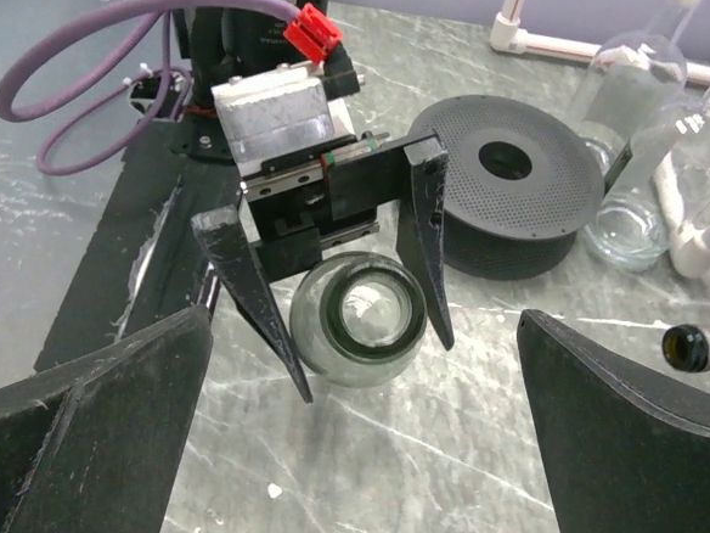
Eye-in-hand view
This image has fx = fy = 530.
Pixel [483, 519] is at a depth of 38.1 centimeters.
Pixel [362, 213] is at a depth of 32.3 centimeters.
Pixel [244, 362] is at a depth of 43.5 centimeters.
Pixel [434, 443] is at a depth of 41.0 centimeters.
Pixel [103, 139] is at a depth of 56.0 centimeters.
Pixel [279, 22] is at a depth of 25.9 centimeters.
